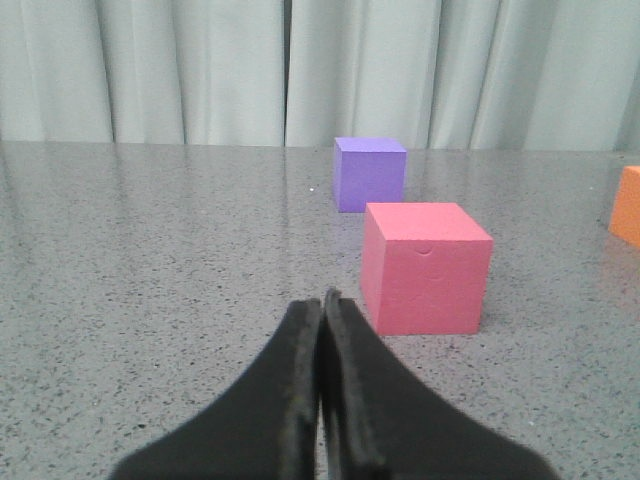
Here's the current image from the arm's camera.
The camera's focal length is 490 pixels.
| depth to the spot at (x=395, y=304) (cm) | 27.7 |
| the spot at (x=376, y=353) to the spot at (x=101, y=26) dist (cm) | 70.1 |
| the spot at (x=397, y=310)–the spot at (x=142, y=57) distance (cm) | 54.8 |
| camera range to the spot at (x=101, y=26) (cm) | 65.8 |
| farther item, the spot at (x=439, y=373) vs the spot at (x=228, y=209) | spot at (x=228, y=209) |
